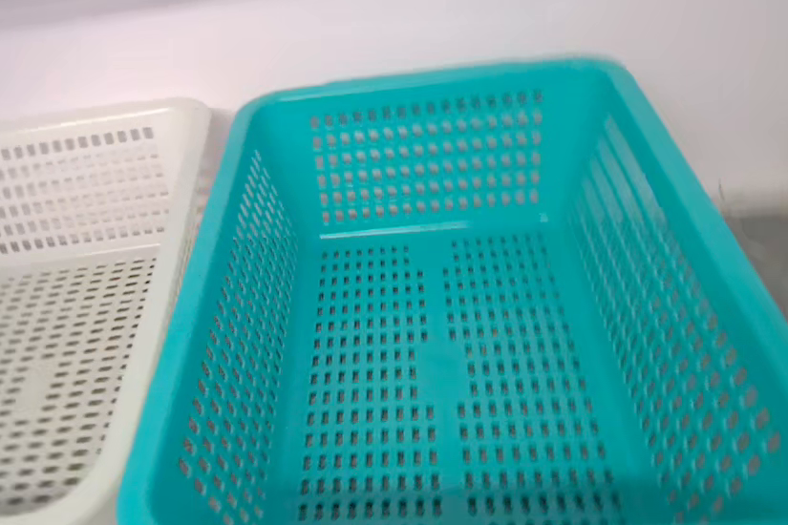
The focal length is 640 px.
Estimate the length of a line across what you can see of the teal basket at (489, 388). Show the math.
Physical size ≈ 25.2 cm
Edges: (168, 335), (787, 327)
Apparent size = sqrt((787 - 168)^2 + (335 - 327)^2) = 619 px
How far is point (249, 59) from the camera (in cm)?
48.1
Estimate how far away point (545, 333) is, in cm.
40.1
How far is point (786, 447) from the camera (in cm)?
23.0
